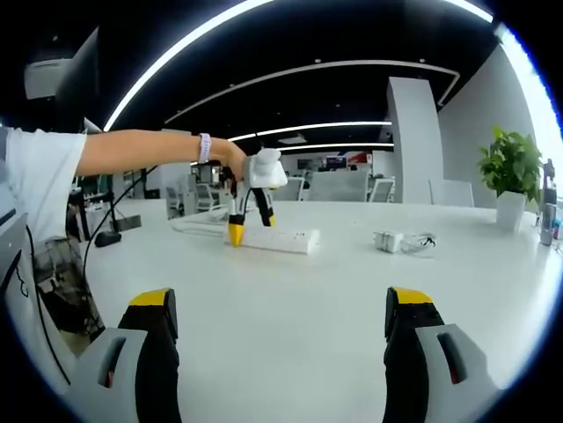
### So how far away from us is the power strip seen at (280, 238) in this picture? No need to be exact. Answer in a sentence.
The picture puts the power strip seen at (280, 238) at a depth of 358 mm.

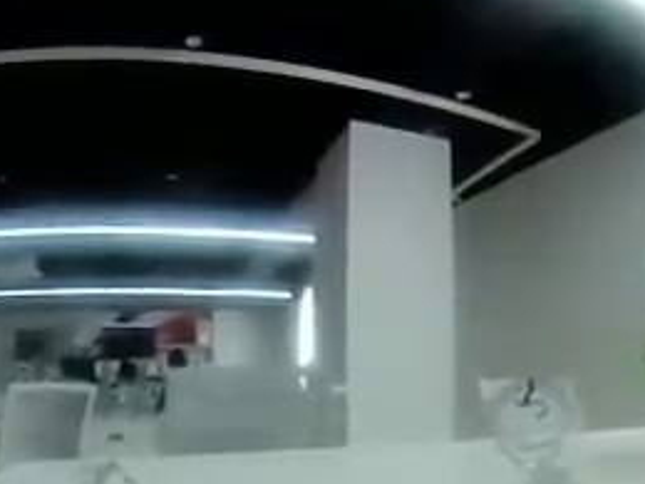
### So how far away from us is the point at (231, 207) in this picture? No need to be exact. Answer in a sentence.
The picture puts the point at (231, 207) at a depth of 4423 mm.

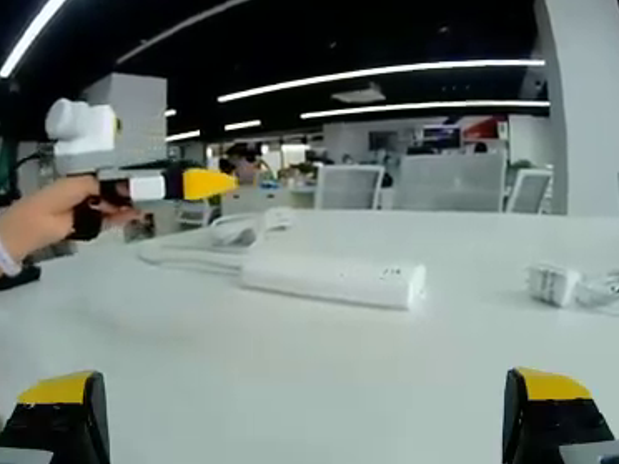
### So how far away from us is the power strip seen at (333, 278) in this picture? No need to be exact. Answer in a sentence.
The picture puts the power strip seen at (333, 278) at a depth of 365 mm.

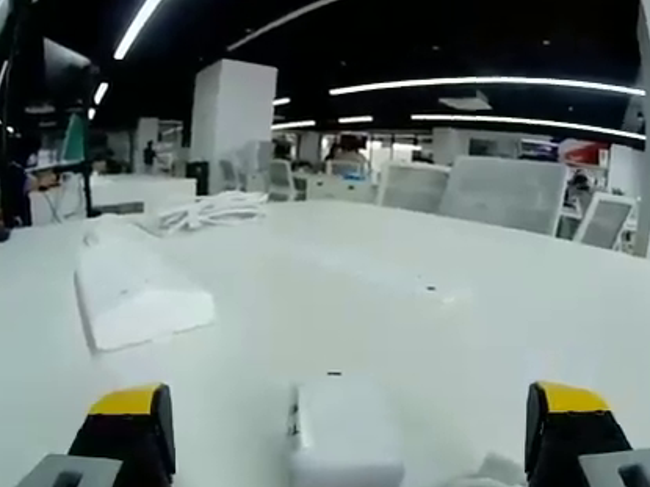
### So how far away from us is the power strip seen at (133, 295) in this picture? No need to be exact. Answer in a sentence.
The picture puts the power strip seen at (133, 295) at a depth of 188 mm.

